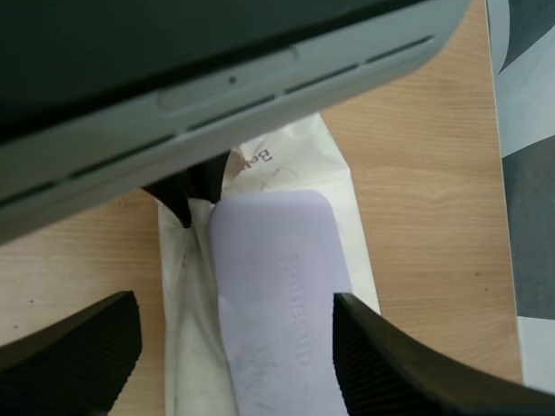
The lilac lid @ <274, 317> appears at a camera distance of 0.154 m.
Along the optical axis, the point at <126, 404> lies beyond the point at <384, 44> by 0.125 m.
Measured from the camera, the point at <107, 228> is 0.200 m away.
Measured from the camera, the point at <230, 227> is 0.155 m away.
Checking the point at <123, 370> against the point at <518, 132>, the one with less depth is the point at <123, 370>.
